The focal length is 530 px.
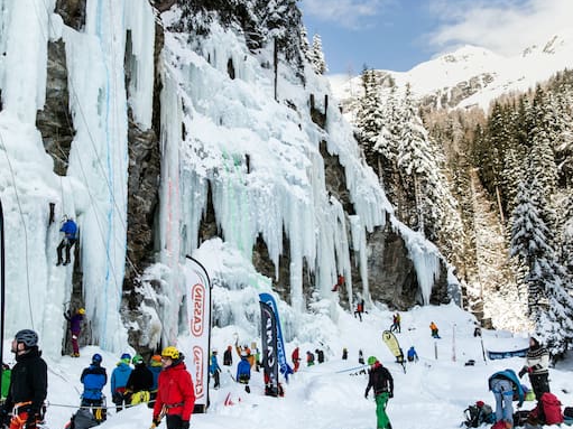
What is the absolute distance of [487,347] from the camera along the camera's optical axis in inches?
1089

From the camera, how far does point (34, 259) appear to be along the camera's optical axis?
11783 mm

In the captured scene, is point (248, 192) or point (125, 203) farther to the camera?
point (248, 192)

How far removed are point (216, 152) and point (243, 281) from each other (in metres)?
5.76

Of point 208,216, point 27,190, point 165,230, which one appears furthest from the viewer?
point 208,216

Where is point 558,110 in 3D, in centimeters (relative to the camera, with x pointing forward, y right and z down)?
(5234, 2556, -978)

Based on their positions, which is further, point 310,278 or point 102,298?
point 310,278

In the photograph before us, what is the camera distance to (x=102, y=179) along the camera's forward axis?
47.7 ft

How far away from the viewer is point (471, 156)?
6069 centimetres

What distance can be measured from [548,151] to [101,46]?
41785 millimetres

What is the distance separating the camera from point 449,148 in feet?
224

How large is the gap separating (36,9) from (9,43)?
1255 millimetres

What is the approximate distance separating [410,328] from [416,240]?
797 cm

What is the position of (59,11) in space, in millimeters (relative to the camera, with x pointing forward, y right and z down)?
(14838, -6417, -5747)

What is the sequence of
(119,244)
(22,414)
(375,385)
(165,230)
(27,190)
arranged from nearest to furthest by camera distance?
(22,414) → (375,385) → (27,190) → (119,244) → (165,230)

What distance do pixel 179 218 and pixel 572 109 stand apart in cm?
4778

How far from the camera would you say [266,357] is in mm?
13770

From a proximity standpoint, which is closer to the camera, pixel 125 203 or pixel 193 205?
pixel 125 203

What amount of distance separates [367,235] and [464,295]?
48.5 ft

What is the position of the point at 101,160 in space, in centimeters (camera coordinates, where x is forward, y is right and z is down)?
(1461, -518, -151)

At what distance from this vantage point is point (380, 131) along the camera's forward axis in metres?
43.4

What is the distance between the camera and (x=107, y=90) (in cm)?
1524

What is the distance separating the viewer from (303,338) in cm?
2384
